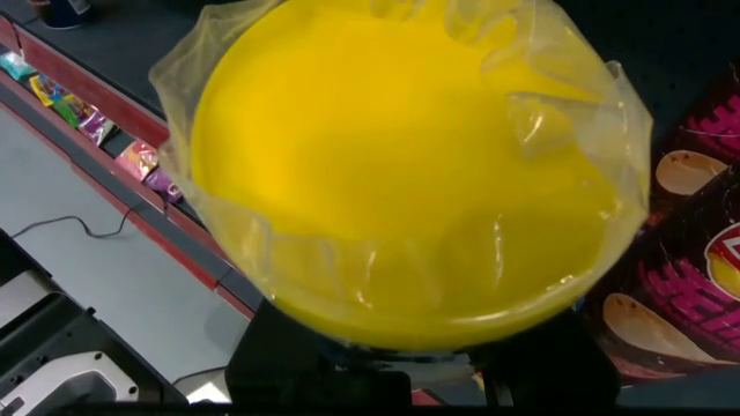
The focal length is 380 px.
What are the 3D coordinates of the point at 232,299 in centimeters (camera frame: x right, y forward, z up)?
(-41.0, 117.2, -28.0)

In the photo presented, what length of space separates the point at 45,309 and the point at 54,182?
137.6 centimetres

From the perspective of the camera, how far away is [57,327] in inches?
17.34

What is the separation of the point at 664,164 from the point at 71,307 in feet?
1.969

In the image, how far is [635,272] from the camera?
18.0 cm

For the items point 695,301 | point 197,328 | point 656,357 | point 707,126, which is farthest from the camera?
point 197,328

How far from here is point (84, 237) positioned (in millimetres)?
1385

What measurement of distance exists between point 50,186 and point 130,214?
0.426 m

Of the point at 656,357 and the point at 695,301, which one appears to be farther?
the point at 656,357

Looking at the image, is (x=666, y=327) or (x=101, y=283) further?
(x=101, y=283)

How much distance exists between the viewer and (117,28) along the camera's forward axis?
503 mm

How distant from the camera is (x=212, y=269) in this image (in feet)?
3.965

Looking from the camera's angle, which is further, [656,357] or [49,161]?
[49,161]

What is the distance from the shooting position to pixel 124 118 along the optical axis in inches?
17.11

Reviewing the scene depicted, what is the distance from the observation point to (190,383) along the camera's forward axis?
0.964 metres

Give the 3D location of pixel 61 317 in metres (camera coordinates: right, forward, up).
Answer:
(-0.354, 0.444, -0.126)

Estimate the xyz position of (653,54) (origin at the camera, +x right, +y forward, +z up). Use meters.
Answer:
(0.268, 0.350, 0.144)

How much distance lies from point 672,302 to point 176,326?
4.397 ft

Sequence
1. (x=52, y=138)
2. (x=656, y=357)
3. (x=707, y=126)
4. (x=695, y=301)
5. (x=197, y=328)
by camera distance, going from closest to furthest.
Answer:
(x=695, y=301) < (x=656, y=357) < (x=707, y=126) < (x=197, y=328) < (x=52, y=138)

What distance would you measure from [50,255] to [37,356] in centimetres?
121.1

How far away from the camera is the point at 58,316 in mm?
442

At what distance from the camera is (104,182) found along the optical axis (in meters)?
1.405

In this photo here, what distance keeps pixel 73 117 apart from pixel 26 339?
2.537ft
